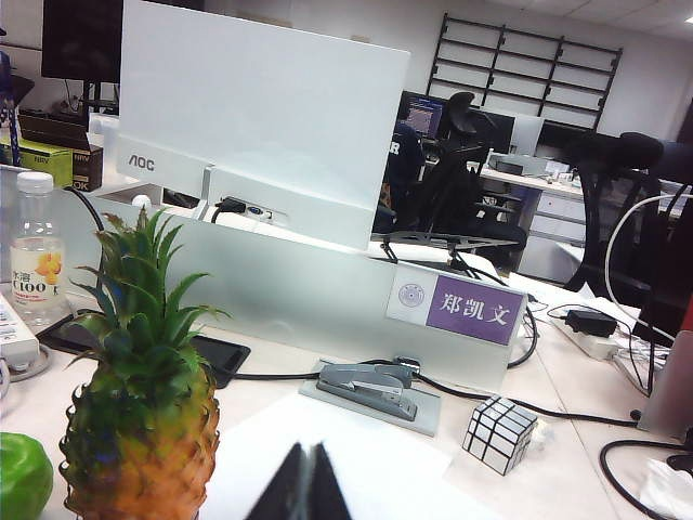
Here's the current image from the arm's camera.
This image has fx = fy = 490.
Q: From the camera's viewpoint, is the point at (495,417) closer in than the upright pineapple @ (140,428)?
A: No
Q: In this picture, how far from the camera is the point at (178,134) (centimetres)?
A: 89.8 cm
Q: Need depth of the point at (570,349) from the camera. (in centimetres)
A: 94.6 cm
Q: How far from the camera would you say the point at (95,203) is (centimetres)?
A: 72.3 cm
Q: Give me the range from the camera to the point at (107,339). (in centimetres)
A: 30.0 cm
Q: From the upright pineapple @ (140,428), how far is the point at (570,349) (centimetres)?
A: 84.6 cm
